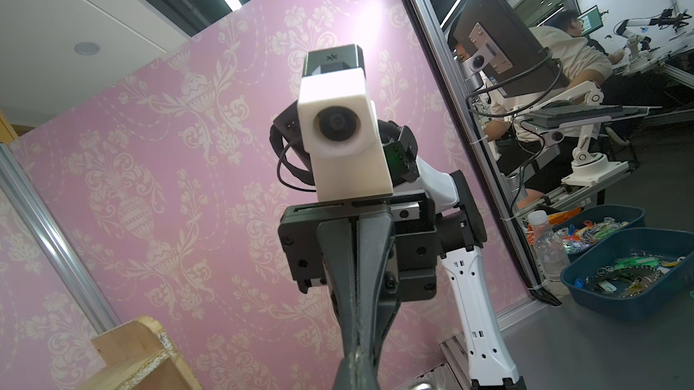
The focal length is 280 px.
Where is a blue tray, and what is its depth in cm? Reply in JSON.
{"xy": [671, 244], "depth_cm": 60.1}
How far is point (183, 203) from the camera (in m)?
0.676
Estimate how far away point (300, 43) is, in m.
0.637
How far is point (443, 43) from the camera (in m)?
0.621
